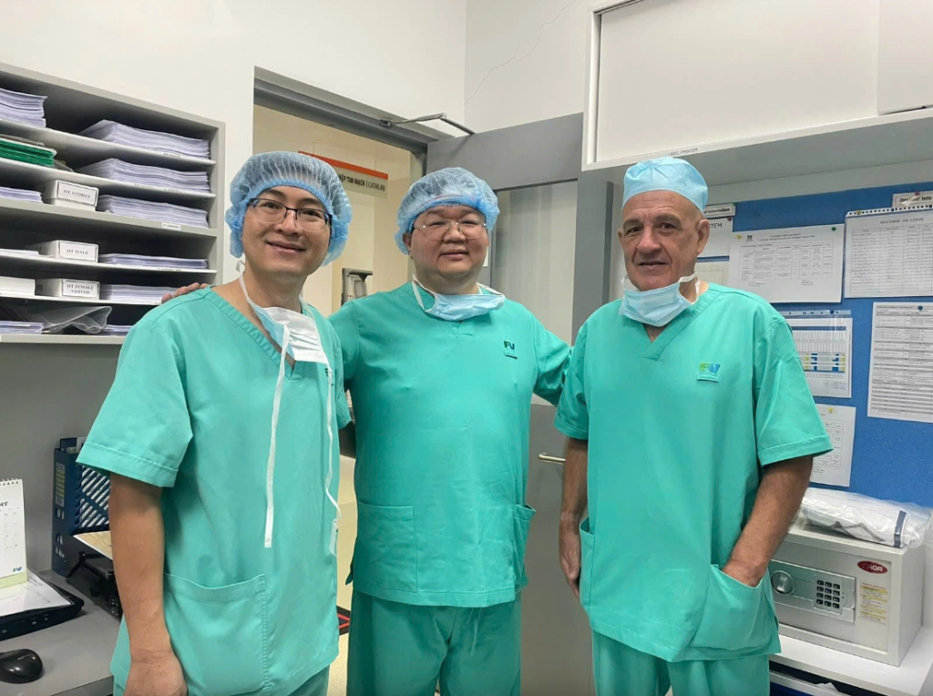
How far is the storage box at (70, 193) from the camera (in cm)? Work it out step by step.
Edge pixels: (43, 190), (97, 198)
Real size ≈ 11.7 cm
Size in the image = sqrt((97 - 43)^2 + (198 - 190)^2) = 55 px
Focal length ≈ 640 px
Distance = focal length * real size / size in the image = 640 * 11.7 / 55 = 136.1 cm
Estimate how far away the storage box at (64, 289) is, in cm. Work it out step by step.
Edge pixels: (35, 286), (99, 290)
Real size ≈ 14.0 cm
Size in the image = sqrt((99 - 35)^2 + (290 - 286)^2) = 64 px
Distance = focal length * real size / size in the image = 640 * 14.0 / 64 = 140.0 cm
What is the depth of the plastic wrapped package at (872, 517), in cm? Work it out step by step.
Edge pixels: (802, 501), (932, 529)
Real size ≈ 30.4 cm
Size in the image = sqrt((932 - 802)^2 + (529 - 501)^2) = 133 px
Distance = focal length * real size / size in the image = 640 * 30.4 / 133 = 146.3 cm
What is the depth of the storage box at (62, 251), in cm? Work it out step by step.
Edge pixels: (27, 246), (98, 253)
Real size ≈ 15.4 cm
Size in the image = sqrt((98 - 27)^2 + (253 - 246)^2) = 71 px
Distance = focal length * real size / size in the image = 640 * 15.4 / 71 = 138.8 cm
